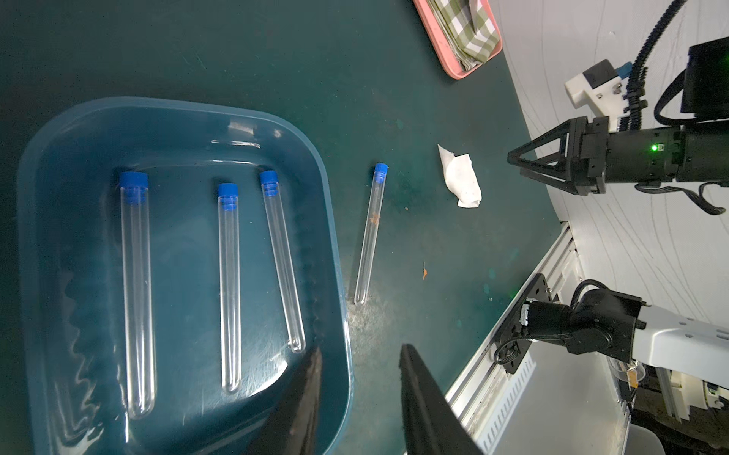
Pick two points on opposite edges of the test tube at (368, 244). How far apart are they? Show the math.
True size ≈ 15.8 cm
Edges: (359, 304), (381, 163)
Apparent size = √((381 - 359)² + (304 - 163)²) = 143 px
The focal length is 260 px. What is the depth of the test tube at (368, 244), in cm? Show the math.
Distance from the camera = focal length × true size / apparent size = 260 × 15.8 / 143 = 28.7 cm
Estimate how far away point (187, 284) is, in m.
0.20
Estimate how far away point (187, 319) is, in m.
0.20
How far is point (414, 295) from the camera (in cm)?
33.0
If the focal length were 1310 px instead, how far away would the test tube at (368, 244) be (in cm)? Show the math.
Distance from the camera = focal length × true size / apparent size = 1310 × 15.8 / 143 = 144.7 cm
